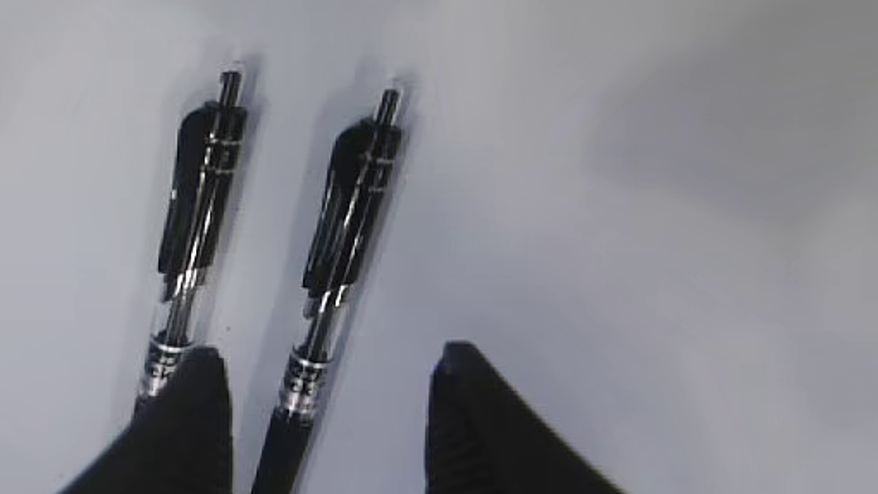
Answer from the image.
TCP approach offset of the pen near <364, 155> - 9 cm
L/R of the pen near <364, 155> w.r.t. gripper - right
